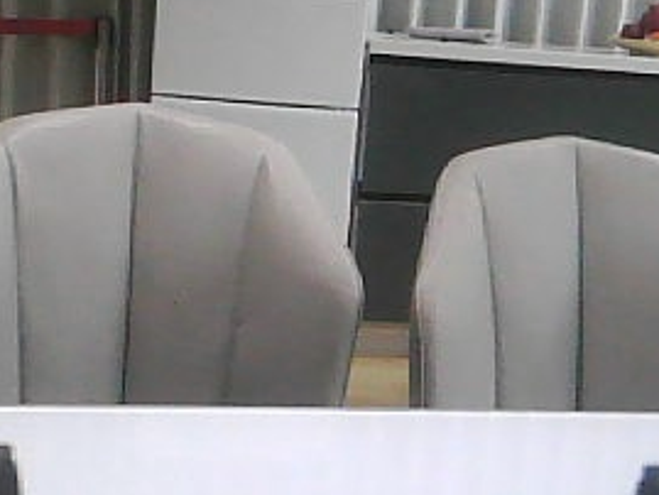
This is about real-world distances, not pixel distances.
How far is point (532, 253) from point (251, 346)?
0.349 metres

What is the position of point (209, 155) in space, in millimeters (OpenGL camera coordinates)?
(-136, 104, -1363)

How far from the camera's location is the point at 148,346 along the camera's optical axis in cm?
135.1

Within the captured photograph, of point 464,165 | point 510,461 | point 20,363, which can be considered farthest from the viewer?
point 464,165

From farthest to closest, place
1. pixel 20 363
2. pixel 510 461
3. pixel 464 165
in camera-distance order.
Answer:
pixel 464 165, pixel 20 363, pixel 510 461

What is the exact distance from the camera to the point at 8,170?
4.221 feet

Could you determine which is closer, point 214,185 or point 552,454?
point 552,454

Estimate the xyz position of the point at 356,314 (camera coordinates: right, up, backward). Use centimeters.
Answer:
(2.9, -7.2, -128.4)

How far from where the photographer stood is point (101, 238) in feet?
4.382

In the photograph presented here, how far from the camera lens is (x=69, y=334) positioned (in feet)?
4.325

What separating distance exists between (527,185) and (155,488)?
0.790 meters

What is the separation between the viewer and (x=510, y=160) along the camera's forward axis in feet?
4.684

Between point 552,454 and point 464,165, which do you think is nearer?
point 552,454

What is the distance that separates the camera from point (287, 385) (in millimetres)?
1303

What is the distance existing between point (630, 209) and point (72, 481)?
88.1 cm

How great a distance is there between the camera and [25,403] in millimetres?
1300

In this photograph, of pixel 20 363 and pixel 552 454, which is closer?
pixel 552 454

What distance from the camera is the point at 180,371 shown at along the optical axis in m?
1.346

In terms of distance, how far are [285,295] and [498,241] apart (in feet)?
0.856

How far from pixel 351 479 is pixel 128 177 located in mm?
666

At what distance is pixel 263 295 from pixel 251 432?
0.482 metres

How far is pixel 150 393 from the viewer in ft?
4.437

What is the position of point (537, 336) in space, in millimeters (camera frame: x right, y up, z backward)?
(243, -104, -1400)
